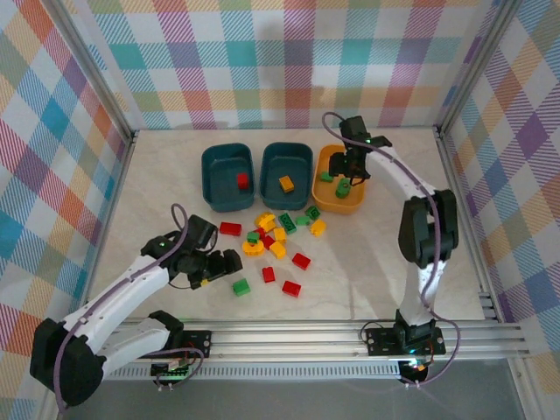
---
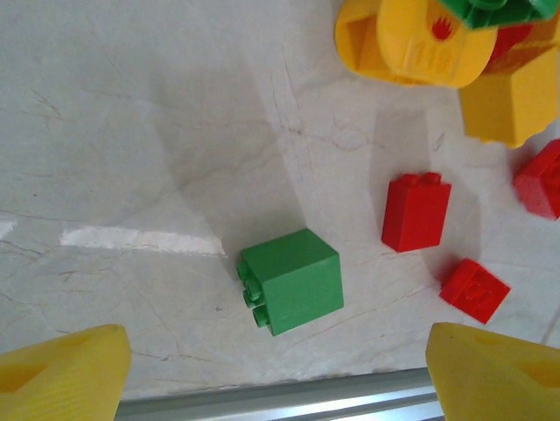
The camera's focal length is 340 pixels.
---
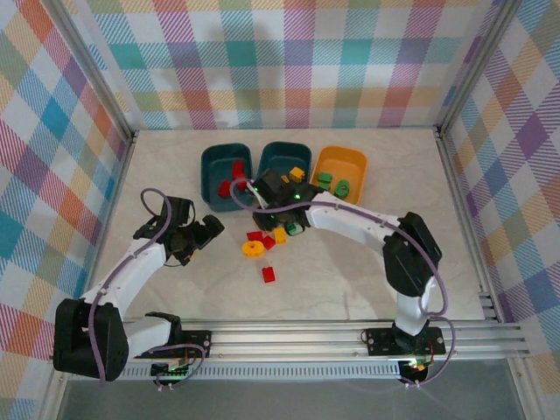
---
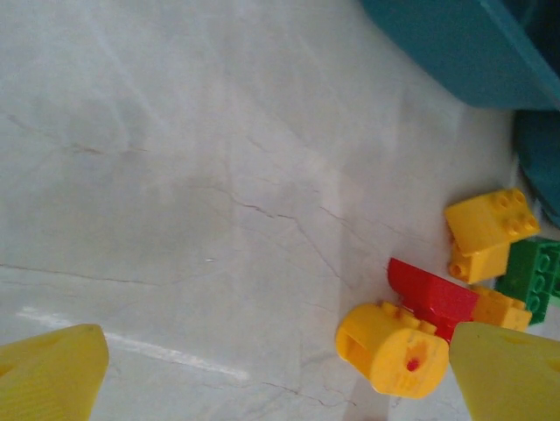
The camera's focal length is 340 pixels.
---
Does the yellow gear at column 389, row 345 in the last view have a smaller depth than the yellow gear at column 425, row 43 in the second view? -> No.
